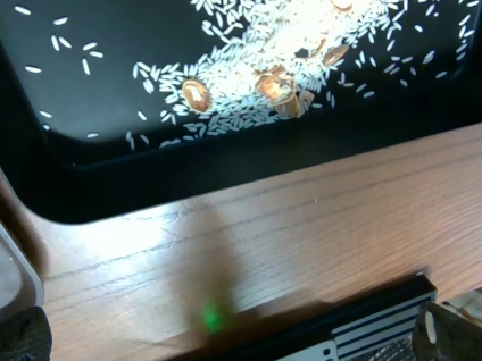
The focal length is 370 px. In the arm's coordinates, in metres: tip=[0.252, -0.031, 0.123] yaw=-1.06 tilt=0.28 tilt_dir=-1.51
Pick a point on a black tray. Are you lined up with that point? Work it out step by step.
Black tray: pixel (82, 181)
Spot straight below the gripper: (163, 141)
Error right in the image: about -0.046 m
Error up in the image: about -0.017 m
Image right, in the arm's axes = (cos(yaw), sin(yaw)) = (cos(-1.06), sin(-1.06)) = (0.489, -0.872)
Image up, in the arm's axes = (-sin(yaw), cos(yaw)) = (0.872, 0.489)
Move = error right * image right + error up * image up = -0.046 * (0.489, -0.872) + (-0.017) * (0.872, 0.489) = (-0.037, 0.032) m
Target = tip + move = (0.252, -0.031) + (-0.037, 0.032) = (0.215, 0.001) m
Length of the move = sqrt((-0.037)^2 + 0.032^2) = 0.049 m
Lined up (within 0.02 m)? 0.049 >= 0.02, so no
